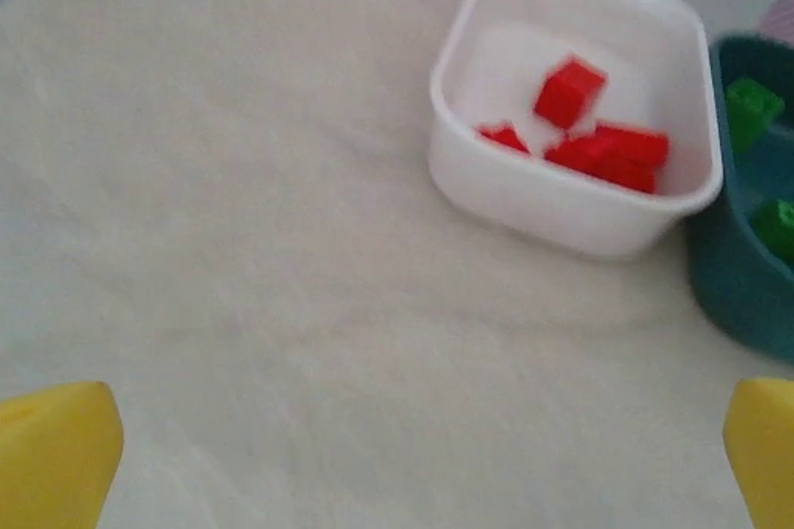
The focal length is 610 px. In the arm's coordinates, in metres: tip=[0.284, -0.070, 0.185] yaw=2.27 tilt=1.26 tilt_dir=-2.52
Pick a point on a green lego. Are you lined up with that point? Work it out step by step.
Green lego: at (756, 107)
Where the gripper would land, going straight down: below the image
Gap right in the image ≈ 0.269 m
Gap up in the image ≈ 0.294 m
Image right, in the arm's axes = (cos(yaw), sin(yaw)) = (cos(2.27), sin(2.27)) = (-0.644, 0.765)
Image up, in the arm's axes = (-sin(yaw), cos(yaw)) = (-0.765, -0.644)
Move = gap right × image right + gap up × image up = 0.269 × (-0.644, 0.765) + 0.294 × (-0.765, -0.644) = (-0.398, 0.016) m
Target = tip + move = (0.284, -0.070) + (-0.398, 0.016) = (-0.114, -0.054) m
Distance to move = √((-0.398)² + 0.016²) = 0.398 m
Lined up (within 0.02 m)? 0.398 ≥ 0.02, so no
